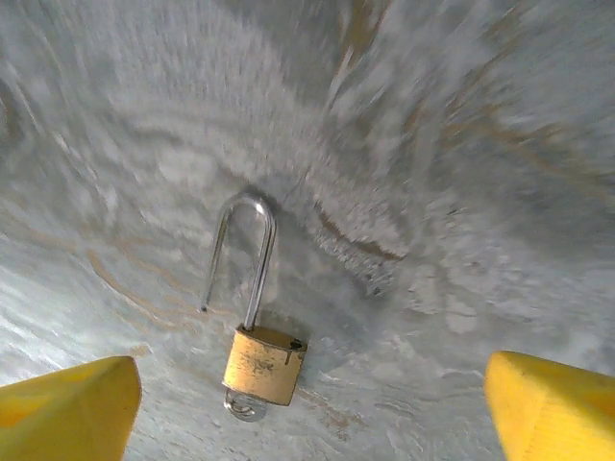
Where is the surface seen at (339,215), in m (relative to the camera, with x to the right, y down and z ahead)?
(0.012, -0.006, 0.147)

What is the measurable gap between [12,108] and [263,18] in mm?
113

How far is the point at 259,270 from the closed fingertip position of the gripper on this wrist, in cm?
6.9

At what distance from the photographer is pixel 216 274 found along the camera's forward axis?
15.9 cm

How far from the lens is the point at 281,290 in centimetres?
15.7

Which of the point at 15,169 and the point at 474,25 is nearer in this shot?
the point at 474,25

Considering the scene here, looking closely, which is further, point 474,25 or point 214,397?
point 214,397

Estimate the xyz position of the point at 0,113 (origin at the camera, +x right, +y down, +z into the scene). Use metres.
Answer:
(-0.131, -0.050, 0.158)

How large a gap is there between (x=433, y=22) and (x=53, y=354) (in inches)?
8.64

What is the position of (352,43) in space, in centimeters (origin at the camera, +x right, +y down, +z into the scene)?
(1.5, -6.7, 13.3)

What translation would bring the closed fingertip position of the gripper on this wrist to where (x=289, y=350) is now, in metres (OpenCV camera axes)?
(-0.009, 0.012, 0.055)

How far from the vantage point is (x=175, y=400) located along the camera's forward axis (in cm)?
17.6

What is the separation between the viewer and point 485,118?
132mm

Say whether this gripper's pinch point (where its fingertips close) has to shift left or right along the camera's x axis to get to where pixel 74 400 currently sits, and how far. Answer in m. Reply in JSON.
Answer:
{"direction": "left", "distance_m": 0.046}

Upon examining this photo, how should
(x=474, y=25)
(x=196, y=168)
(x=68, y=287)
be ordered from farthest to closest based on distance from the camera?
(x=68, y=287) → (x=196, y=168) → (x=474, y=25)

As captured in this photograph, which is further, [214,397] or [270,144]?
[214,397]

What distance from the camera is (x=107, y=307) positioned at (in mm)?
171

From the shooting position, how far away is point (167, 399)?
17.6 centimetres

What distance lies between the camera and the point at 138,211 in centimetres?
15.8

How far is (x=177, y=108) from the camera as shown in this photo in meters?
0.147

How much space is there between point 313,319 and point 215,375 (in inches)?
2.13

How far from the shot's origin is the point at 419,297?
0.489 feet

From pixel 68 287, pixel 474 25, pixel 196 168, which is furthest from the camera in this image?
pixel 68 287

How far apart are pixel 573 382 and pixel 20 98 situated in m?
0.209

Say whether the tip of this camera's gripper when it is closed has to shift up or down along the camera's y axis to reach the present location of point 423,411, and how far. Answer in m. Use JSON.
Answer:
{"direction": "down", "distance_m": 0.042}

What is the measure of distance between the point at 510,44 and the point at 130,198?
0.156 metres

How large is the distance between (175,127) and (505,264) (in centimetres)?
13.9
